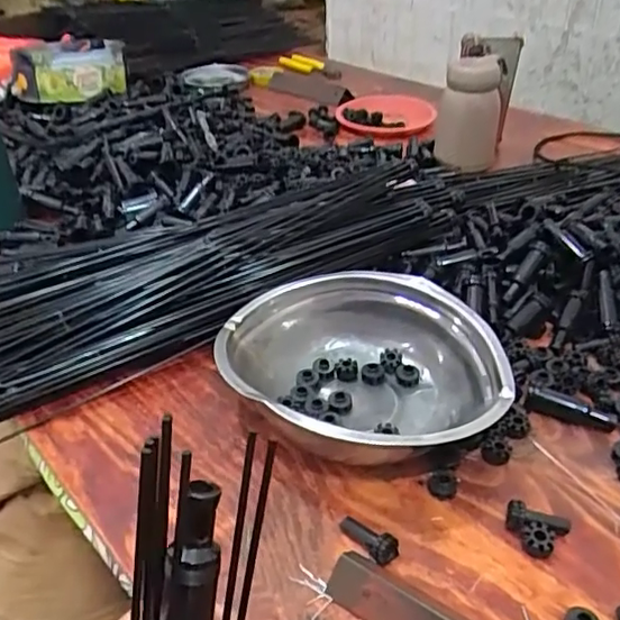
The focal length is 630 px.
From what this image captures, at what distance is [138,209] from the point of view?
2.523 feet

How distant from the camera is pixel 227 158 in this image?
82.6 centimetres

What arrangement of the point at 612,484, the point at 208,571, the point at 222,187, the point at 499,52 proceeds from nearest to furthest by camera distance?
the point at 208,571 → the point at 612,484 → the point at 222,187 → the point at 499,52

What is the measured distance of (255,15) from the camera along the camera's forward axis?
1.589m

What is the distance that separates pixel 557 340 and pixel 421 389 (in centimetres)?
13.8

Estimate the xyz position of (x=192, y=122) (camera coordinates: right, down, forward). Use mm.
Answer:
(-175, -279, 935)

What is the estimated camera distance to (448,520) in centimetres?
41.7

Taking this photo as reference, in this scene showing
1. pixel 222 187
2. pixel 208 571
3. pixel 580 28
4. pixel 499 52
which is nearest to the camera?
pixel 208 571

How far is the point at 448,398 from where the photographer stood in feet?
1.639

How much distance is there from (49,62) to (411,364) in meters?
0.873

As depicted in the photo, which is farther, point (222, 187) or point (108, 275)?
point (222, 187)

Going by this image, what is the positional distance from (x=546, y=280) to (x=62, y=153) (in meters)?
0.672

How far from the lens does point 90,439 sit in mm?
486

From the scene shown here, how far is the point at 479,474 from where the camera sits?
17.68 inches

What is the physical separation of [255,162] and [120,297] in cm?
32.0

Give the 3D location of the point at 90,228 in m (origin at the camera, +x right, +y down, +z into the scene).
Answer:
(-0.259, -0.096, 0.741)

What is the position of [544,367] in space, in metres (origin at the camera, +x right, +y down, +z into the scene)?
(0.196, 0.048, 0.526)

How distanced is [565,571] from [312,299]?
0.936 feet

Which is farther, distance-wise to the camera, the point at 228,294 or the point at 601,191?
the point at 601,191

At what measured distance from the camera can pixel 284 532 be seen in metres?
0.413

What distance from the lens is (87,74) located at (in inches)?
42.70

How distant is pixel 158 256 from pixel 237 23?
46.20 inches

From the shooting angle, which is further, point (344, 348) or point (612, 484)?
point (344, 348)
